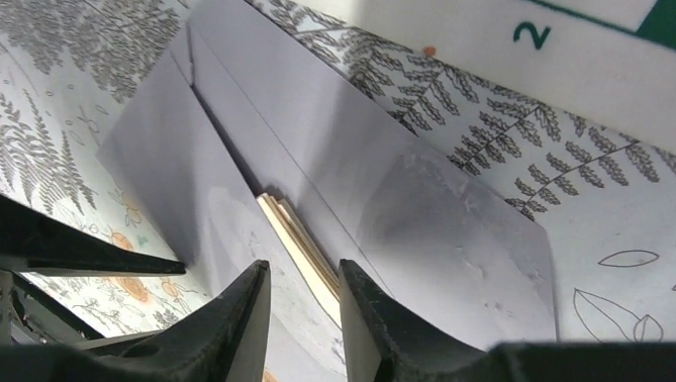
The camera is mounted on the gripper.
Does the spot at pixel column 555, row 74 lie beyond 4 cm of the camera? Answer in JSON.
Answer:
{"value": true}
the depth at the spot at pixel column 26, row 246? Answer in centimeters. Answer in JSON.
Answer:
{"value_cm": 14.4}
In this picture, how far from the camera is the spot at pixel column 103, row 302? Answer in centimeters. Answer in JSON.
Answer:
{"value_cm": 31.6}
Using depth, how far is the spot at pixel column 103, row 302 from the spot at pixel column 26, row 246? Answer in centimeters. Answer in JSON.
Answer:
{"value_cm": 19.7}
